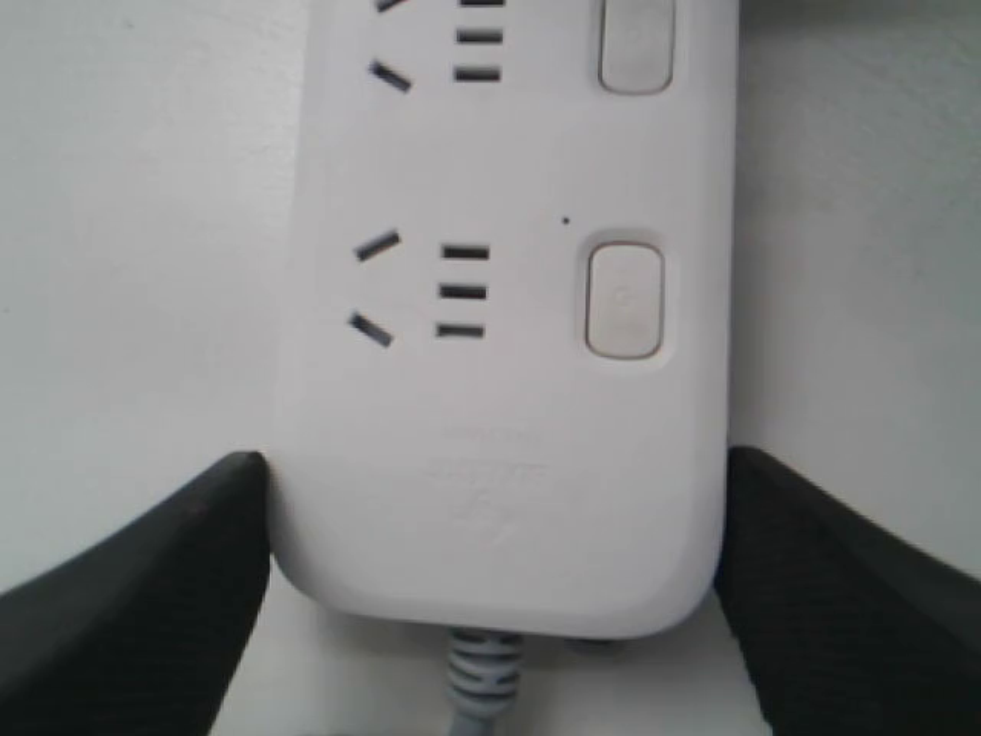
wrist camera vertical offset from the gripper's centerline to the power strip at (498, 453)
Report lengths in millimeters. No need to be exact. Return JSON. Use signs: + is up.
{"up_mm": 17}

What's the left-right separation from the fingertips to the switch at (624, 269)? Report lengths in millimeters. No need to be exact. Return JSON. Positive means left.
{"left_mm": -19}

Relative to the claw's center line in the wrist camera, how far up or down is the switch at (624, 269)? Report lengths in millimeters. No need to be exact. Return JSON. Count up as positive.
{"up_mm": 41}

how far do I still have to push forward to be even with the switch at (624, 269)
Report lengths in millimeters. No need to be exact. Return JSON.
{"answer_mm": 9}

